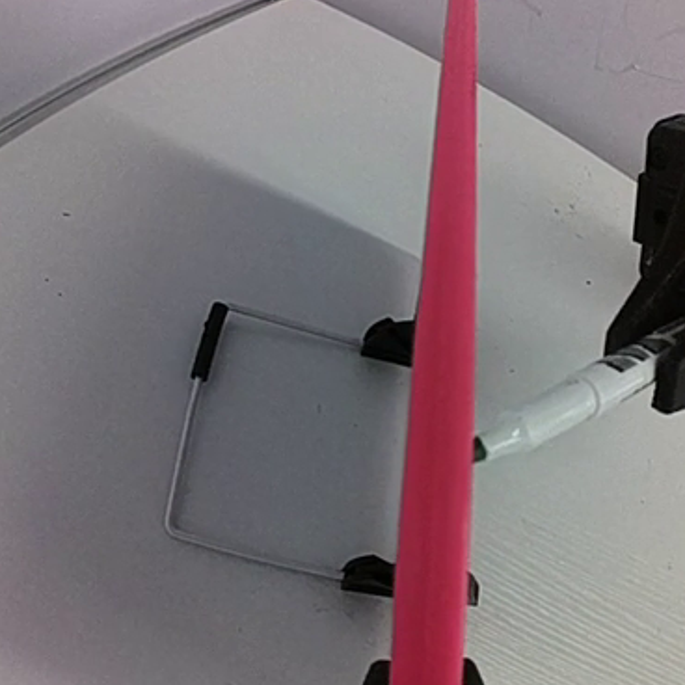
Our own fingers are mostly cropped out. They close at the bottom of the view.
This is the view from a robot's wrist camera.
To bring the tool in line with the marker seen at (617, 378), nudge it right.
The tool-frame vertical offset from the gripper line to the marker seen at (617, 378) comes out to 1 inch up.
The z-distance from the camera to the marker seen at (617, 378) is 5 inches.
